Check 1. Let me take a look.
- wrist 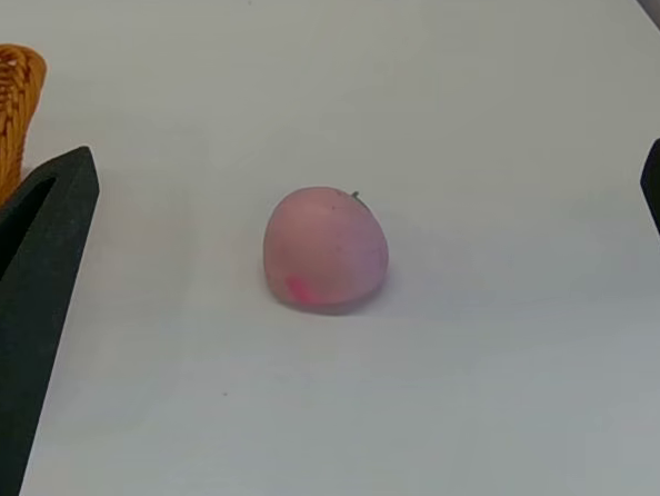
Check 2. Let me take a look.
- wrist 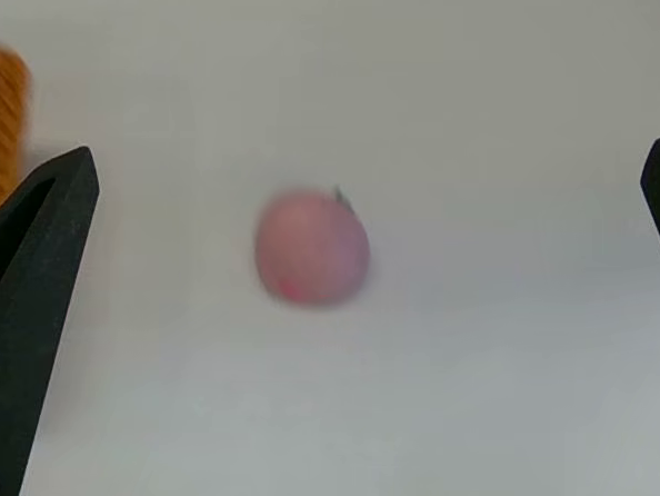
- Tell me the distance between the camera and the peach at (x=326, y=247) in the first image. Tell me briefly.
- 33.7 centimeters from the camera.
